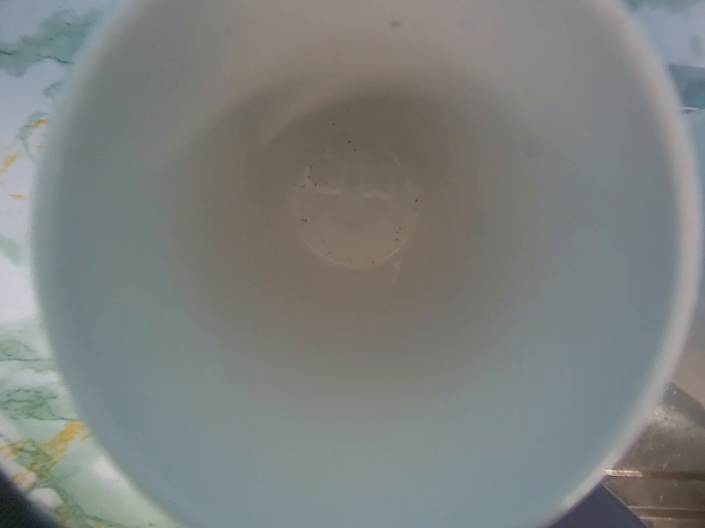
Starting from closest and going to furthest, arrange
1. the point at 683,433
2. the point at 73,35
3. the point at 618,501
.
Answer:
the point at 73,35 → the point at 618,501 → the point at 683,433

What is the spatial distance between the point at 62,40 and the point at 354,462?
176 mm

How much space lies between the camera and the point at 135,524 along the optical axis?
0.604ft

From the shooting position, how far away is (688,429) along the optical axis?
0.606ft

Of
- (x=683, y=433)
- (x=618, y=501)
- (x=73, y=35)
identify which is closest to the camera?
(x=73, y=35)

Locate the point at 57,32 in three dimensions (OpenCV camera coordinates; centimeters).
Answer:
(-11.7, -8.6, 12.8)

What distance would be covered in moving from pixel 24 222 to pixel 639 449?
30.5cm

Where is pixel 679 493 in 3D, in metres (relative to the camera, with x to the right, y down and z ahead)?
(0.167, 0.110, 0.194)

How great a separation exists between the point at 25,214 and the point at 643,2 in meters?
0.271

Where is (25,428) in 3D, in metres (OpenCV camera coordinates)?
(-0.154, 0.072, 0.168)

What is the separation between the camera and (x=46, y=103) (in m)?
0.135

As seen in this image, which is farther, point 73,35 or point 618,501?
point 618,501

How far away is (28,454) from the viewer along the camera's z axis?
171 millimetres

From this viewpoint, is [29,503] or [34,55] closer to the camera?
[34,55]

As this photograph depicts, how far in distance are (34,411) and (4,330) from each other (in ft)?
0.127

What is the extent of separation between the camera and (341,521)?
6.5cm

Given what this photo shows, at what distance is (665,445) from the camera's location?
0.186 m

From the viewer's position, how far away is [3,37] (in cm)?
12.8

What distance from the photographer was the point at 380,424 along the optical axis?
7.8 cm

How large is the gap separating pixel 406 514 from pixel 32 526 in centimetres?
21.1

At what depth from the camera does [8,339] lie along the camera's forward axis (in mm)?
158

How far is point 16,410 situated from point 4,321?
0.041 metres
